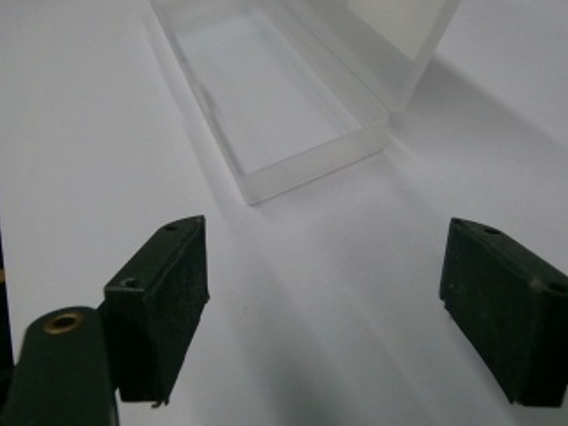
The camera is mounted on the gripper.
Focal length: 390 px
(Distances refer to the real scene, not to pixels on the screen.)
direct distance point (244, 343)–point (520, 103)	167 millimeters.
lens-to-point (520, 103) distance	182 millimeters.
closer to camera (point (244, 343) vs point (439, 57))	Point (244, 343).
depth at point (561, 201)	150 millimeters.
distance camera to point (471, 212)	152 millimeters.
depth reading for point (441, 213)	154 millimeters.
